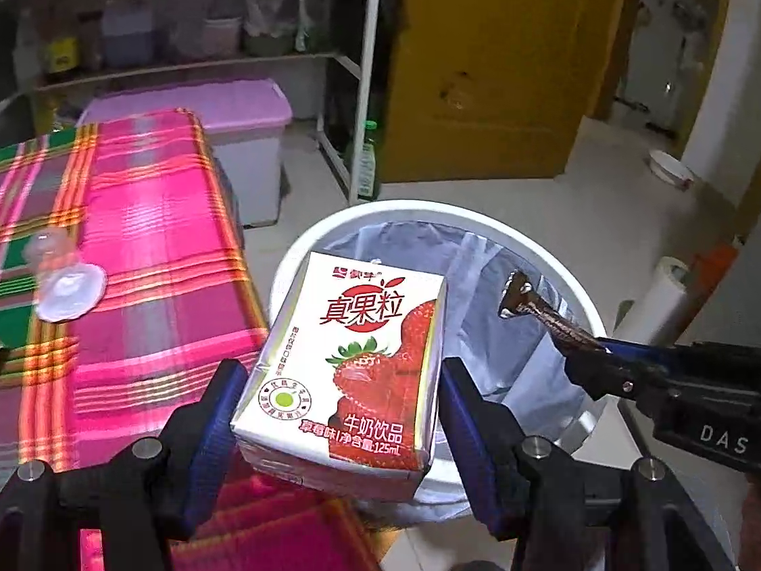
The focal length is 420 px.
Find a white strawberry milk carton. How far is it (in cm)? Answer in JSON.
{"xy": [338, 405], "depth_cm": 9.9}
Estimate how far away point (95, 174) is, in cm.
31.2
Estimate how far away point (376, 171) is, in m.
1.193
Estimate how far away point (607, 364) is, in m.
0.164
